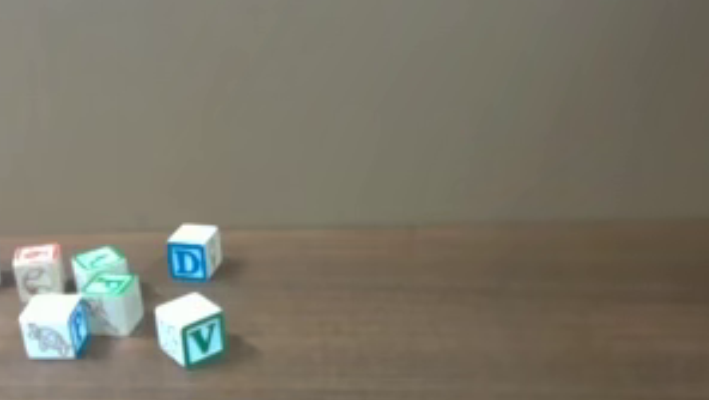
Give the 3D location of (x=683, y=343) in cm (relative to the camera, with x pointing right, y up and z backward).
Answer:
(19.2, -8.5, -46.5)

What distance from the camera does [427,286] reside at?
535 millimetres

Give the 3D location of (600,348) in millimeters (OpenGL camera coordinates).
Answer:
(142, -87, -460)

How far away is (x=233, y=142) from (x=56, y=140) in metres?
0.14

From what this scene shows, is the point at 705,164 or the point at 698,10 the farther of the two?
the point at 705,164

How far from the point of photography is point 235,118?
598mm

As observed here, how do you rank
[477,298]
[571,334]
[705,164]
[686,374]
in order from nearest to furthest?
[686,374]
[571,334]
[477,298]
[705,164]

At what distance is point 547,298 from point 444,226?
0.417 ft

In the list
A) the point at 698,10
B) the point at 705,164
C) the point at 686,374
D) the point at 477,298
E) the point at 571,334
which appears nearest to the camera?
the point at 686,374

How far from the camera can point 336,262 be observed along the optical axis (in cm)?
57.3

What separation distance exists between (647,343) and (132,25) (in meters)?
0.41

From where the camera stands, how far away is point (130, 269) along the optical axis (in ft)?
1.85

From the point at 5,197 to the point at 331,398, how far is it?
35.6 cm

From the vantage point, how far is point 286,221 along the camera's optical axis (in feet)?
2.08

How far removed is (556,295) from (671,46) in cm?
20.7

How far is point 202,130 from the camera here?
0.60m

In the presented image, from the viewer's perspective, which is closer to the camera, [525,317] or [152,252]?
[525,317]

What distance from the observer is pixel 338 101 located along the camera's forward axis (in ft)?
1.95

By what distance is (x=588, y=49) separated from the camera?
58.2 centimetres

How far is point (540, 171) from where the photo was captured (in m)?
0.62

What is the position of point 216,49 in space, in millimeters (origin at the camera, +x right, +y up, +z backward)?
(-103, 111, -578)

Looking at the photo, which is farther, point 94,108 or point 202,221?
point 202,221

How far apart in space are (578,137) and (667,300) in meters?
0.15
